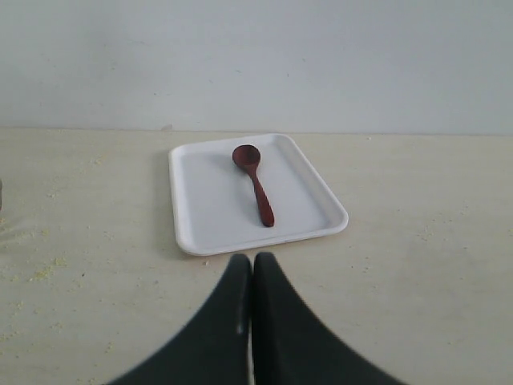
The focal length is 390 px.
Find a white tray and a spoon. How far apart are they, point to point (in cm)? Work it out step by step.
White tray: pixel (214, 204), depth ~ 49.6 cm
Spoon: pixel (246, 156), depth ~ 57.3 cm
Gap across the image ~ 7.5 cm
Depth gap = 57.3 - 49.6 = 7.7 cm
Distance = sqrt(gap across the image**2 + depth gap**2) = sqrt(7.5**2 + 7.7**2) = 10.7 cm
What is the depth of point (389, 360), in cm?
31.0
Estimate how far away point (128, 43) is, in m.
0.611
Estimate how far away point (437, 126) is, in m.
0.654
